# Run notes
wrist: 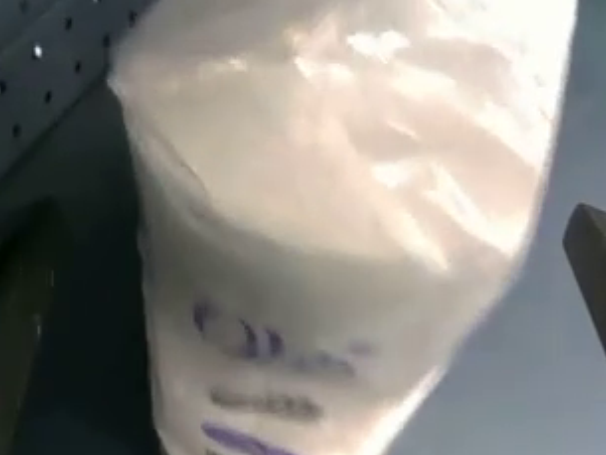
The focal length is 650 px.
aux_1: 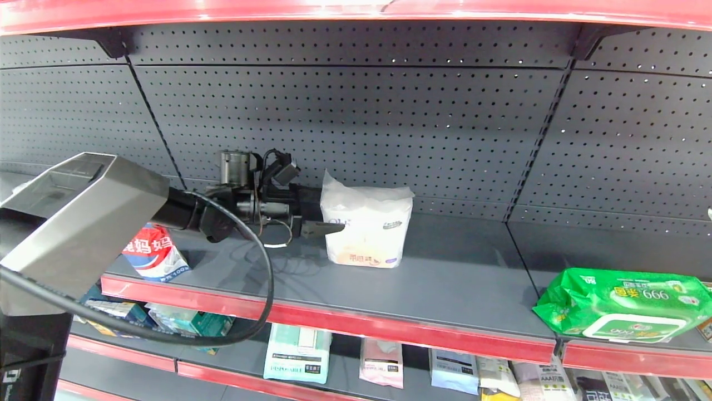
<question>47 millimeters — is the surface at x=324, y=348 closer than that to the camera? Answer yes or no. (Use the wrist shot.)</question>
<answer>No.</answer>
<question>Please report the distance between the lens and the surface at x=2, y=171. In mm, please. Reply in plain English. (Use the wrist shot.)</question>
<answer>The z-distance from the camera to the surface at x=2, y=171 is 285 millimeters.</answer>
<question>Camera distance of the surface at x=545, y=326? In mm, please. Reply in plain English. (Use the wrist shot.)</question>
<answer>The range from the camera to the surface at x=545, y=326 is 249 millimeters.</answer>
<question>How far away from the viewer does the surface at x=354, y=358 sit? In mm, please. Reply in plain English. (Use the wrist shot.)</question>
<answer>The estimated depth of the surface at x=354, y=358 from the camera is 110 millimeters.</answer>
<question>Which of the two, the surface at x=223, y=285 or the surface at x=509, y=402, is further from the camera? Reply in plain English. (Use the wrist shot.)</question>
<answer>Comparing the surface at x=223, y=285 with the surface at x=509, y=402, the object at greater depth is the surface at x=509, y=402.</answer>
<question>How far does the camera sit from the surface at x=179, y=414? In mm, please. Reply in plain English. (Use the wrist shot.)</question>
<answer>Measured from the camera, the surface at x=179, y=414 is 143 millimeters away.</answer>
